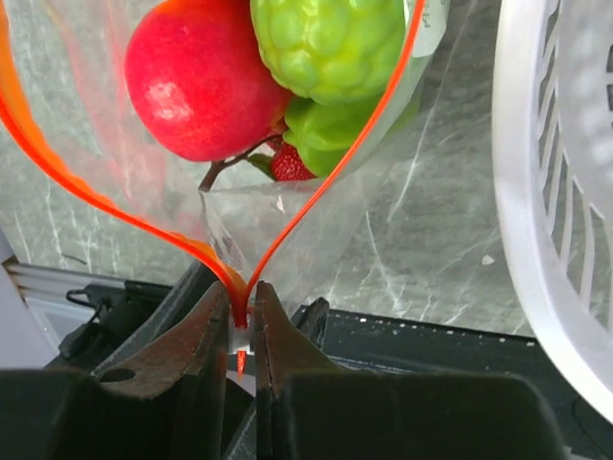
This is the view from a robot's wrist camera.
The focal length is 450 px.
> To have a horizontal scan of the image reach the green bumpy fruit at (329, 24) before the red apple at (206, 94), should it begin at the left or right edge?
right
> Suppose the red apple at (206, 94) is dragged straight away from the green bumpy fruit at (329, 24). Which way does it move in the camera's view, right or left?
left
